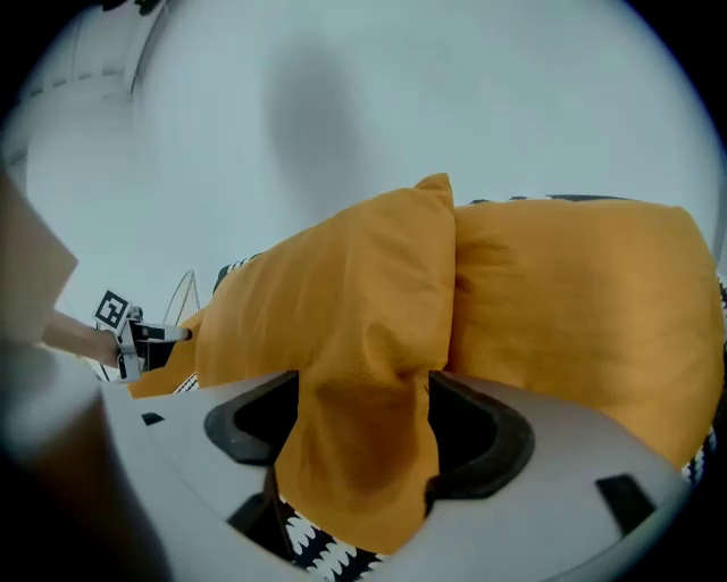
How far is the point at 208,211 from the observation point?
0.527 metres

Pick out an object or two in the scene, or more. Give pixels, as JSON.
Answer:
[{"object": "fabric", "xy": [340, 308]}]

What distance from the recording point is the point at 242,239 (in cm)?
52.1

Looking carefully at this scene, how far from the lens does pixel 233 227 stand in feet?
1.680

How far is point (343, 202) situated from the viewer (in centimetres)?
35.9
